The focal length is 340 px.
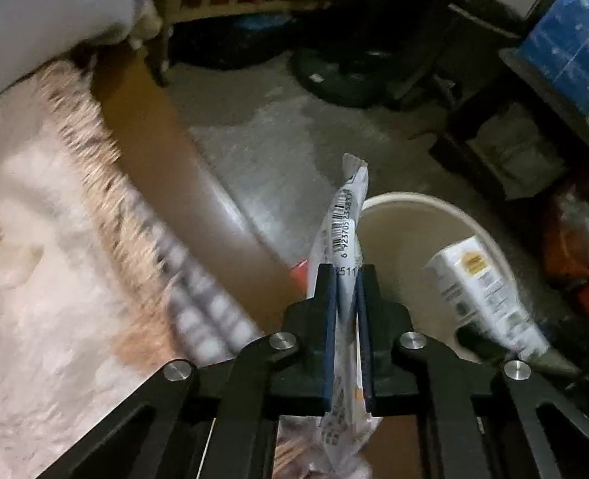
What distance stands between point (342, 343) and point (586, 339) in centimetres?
23.1

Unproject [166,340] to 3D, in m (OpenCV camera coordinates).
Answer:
(-0.071, 0.056, 0.172)

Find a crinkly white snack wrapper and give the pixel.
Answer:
(344,215)

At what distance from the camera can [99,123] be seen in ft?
0.770

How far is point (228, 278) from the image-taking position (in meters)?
0.218

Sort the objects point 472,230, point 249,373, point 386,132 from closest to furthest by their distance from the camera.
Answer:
point 249,373
point 472,230
point 386,132

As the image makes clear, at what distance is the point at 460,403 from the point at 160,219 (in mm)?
215

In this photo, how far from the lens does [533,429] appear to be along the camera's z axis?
4.5cm

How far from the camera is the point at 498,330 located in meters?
0.200

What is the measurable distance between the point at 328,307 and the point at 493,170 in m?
0.969

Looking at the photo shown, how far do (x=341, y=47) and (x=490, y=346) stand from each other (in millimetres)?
1182

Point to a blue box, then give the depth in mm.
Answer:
[587,38], 475 mm

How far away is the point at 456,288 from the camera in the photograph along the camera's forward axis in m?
0.220

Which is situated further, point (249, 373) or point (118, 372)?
point (118, 372)

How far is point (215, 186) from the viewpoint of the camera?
25.2 cm

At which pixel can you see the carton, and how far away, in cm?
(482,287), 21.6 cm

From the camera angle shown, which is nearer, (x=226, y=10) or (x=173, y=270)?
(x=173, y=270)

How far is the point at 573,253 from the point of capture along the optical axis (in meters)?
0.703

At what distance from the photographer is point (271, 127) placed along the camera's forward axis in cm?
90.9

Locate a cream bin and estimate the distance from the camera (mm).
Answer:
(465, 221), 395 mm

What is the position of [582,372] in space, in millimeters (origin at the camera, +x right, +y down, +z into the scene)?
(182, 98, 151)

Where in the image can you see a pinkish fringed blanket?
(19, 276)
